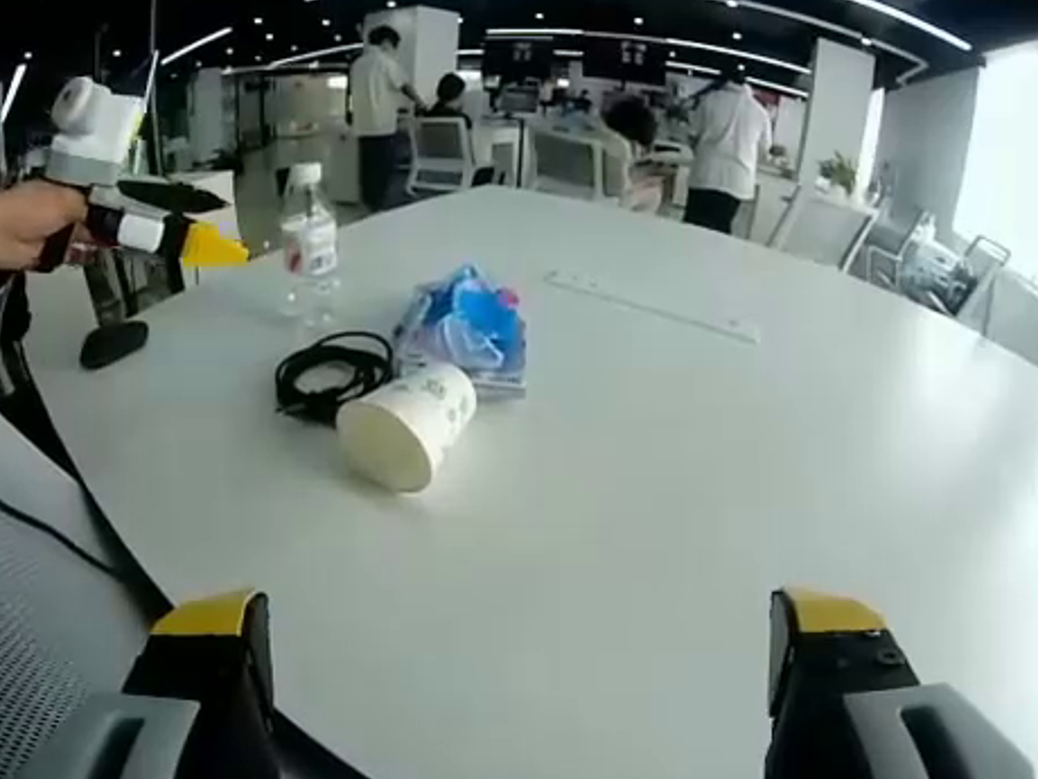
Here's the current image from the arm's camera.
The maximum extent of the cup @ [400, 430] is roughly 3.8 inches.
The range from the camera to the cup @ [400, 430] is 11.2 inches.
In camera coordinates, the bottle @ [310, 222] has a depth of 17.4 inches.
